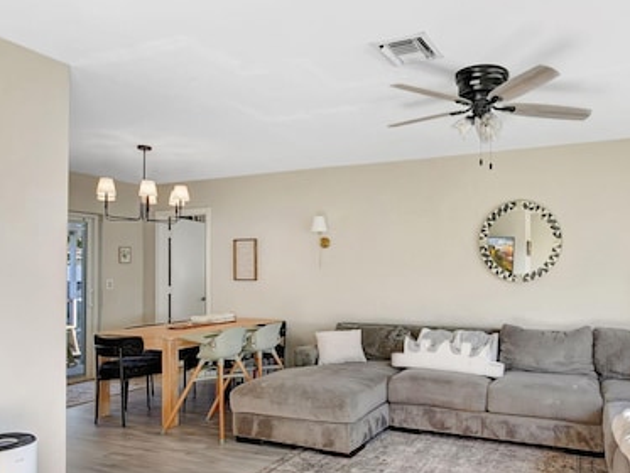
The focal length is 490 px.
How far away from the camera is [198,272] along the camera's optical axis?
283 inches

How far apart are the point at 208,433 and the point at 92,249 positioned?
333cm

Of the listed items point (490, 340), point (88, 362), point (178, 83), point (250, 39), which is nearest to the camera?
point (250, 39)

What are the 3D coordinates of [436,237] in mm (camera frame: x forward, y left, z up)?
(4870, -1267, -9)

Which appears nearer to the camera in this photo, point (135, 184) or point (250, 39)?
point (250, 39)

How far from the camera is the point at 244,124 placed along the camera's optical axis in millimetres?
4085

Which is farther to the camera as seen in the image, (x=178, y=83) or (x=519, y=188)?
(x=519, y=188)

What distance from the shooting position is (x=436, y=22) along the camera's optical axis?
7.40 feet

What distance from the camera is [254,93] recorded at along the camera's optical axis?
133 inches

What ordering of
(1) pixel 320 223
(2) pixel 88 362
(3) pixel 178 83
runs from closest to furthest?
1. (3) pixel 178 83
2. (1) pixel 320 223
3. (2) pixel 88 362

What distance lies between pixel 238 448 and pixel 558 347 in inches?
107

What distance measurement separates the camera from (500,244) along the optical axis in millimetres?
4485

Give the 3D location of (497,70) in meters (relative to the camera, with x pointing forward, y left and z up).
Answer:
(2.52, -0.99, 0.90)

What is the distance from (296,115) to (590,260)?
2.87m

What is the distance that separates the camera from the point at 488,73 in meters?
2.53

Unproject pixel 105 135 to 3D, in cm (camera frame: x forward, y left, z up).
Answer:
(458, 172, 84)

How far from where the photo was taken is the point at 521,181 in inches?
175

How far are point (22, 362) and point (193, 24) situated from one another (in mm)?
1920

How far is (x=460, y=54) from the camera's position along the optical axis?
8.35 ft

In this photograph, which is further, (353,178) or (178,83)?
(353,178)

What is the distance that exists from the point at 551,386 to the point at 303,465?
1.91 m

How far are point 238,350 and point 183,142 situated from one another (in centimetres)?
194

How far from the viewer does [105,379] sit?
457 centimetres
